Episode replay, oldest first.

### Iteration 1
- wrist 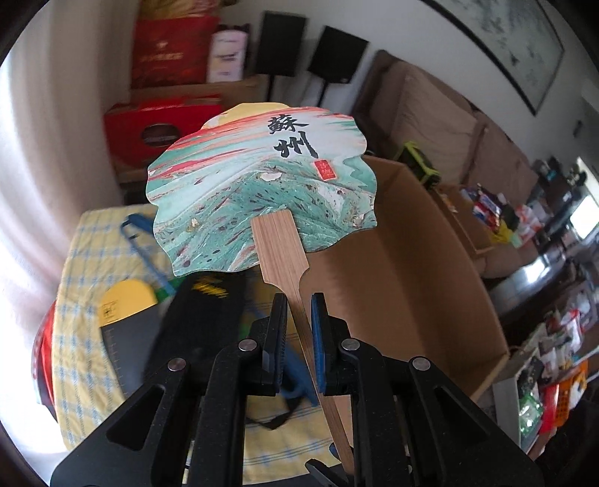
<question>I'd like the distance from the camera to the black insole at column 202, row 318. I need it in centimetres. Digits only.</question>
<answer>21.4</answer>
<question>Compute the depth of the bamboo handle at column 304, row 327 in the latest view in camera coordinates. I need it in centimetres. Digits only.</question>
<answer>11.3</answer>
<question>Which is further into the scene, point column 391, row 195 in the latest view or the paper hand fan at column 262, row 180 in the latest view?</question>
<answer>point column 391, row 195 in the latest view</answer>

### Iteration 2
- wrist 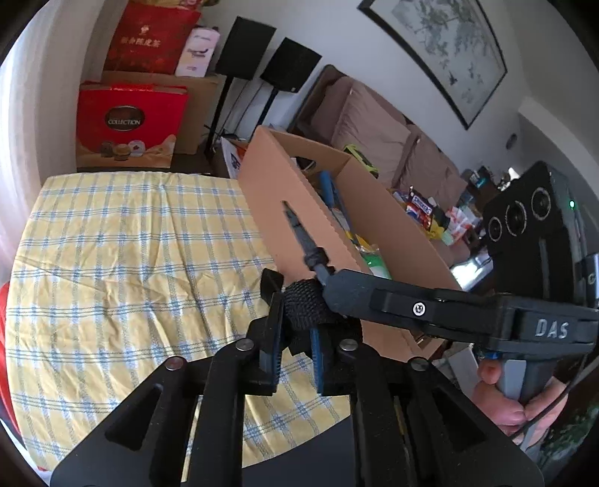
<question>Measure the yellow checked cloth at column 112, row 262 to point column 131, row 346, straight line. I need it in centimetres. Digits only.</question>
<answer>9.8</answer>
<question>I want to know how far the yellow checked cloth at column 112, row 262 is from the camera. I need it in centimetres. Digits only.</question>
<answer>19.5</answer>
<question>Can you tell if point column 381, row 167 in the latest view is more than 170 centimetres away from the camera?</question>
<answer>Nope</answer>
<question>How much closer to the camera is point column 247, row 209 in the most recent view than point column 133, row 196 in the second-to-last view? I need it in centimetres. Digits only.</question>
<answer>19.5</answer>
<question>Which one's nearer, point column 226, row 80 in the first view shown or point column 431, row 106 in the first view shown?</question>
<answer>point column 226, row 80 in the first view shown</answer>
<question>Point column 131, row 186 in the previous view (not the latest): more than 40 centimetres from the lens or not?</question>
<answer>Yep</answer>
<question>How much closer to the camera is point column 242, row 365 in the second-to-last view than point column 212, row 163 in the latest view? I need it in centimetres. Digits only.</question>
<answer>69.7</answer>
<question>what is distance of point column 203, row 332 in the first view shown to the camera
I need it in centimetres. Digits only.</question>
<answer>20.7</answer>
